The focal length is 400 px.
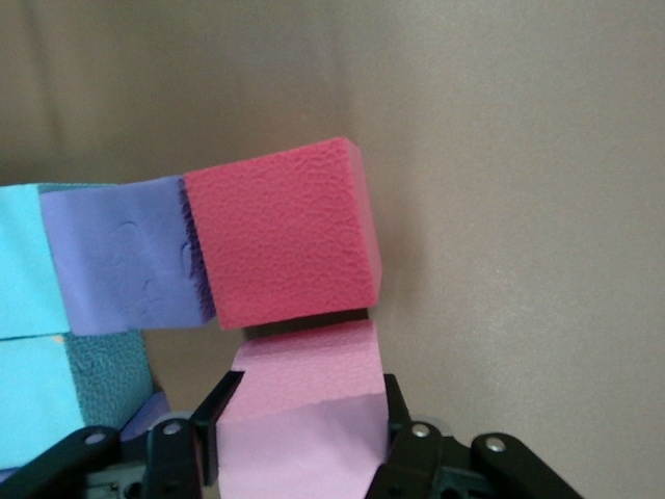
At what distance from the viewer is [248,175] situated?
0.456 feet

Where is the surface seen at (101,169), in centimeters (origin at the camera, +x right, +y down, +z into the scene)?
(-12.3, -4.4, 21.0)

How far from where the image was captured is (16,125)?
0.213m

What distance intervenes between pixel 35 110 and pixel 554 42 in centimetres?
25.4

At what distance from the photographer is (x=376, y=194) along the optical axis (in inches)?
7.52

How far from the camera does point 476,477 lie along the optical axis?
0.103m

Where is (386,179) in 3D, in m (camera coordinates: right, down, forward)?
(0.024, -0.035, 0.189)

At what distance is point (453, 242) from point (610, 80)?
0.306 feet

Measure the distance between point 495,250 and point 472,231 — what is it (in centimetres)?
1.4

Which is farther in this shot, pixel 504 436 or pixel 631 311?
pixel 631 311

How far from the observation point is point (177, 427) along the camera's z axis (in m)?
0.114

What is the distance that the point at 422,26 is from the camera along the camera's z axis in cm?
17.6

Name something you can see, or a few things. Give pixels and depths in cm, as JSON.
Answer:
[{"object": "pink block", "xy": [301, 416], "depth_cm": 12.4}, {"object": "red block", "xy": [284, 234], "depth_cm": 14.0}, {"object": "purple block", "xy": [120, 254], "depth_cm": 15.2}]

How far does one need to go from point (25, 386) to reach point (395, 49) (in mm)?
216

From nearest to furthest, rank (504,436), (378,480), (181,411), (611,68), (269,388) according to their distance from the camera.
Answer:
(378,480), (504,436), (269,388), (611,68), (181,411)

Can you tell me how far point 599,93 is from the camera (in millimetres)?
169

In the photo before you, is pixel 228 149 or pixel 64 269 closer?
pixel 64 269

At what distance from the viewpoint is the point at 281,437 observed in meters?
0.125
